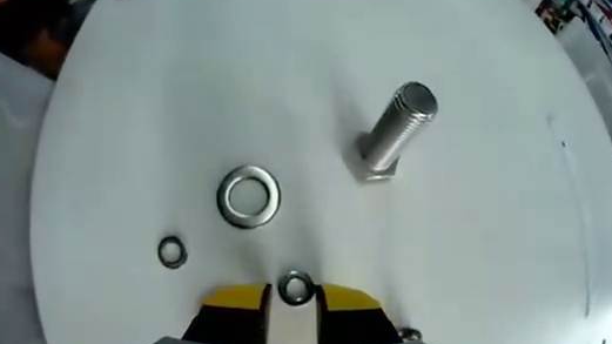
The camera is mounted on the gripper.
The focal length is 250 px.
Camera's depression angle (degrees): 69
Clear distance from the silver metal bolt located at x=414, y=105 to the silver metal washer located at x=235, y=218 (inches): 1.8
